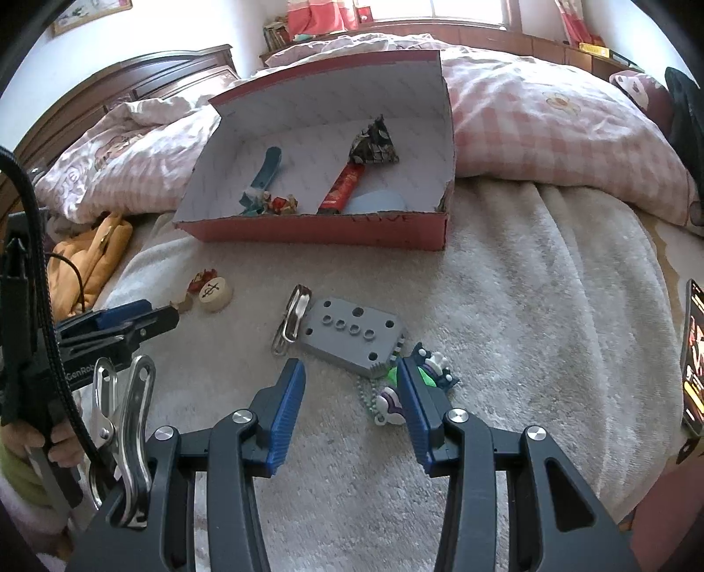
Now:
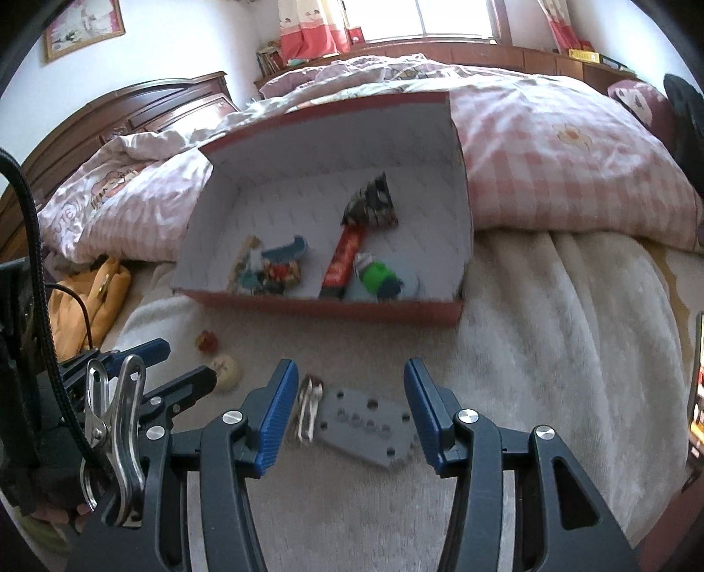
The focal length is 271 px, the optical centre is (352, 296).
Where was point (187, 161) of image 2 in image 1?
[193, 121]
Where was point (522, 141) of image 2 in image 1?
[512, 102]
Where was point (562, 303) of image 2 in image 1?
[545, 236]
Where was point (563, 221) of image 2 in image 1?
[549, 173]
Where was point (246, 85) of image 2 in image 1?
[251, 58]
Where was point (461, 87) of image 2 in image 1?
[458, 58]
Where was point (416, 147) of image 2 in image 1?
[410, 100]
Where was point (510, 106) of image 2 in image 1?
[503, 74]
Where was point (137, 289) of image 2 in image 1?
[138, 241]
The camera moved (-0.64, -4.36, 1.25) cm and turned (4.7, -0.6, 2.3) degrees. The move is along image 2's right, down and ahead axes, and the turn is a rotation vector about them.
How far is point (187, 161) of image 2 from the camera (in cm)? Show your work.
Match in image 1: (193, 121)
Lens distortion: too large to triangulate
Depth by eye ≈ 41.3 cm
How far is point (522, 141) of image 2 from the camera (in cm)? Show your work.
Match in image 1: (512, 102)
Lens distortion: too large to triangulate
Depth by eye ≈ 20.6 cm
